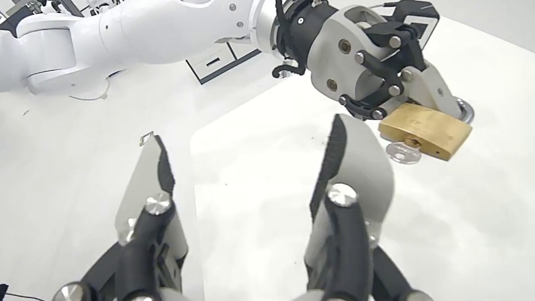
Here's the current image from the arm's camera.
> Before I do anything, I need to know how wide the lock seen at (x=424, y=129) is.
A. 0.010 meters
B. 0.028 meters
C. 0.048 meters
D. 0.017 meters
B.
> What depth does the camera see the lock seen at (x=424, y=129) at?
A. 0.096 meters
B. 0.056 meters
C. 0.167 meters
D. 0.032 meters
C.
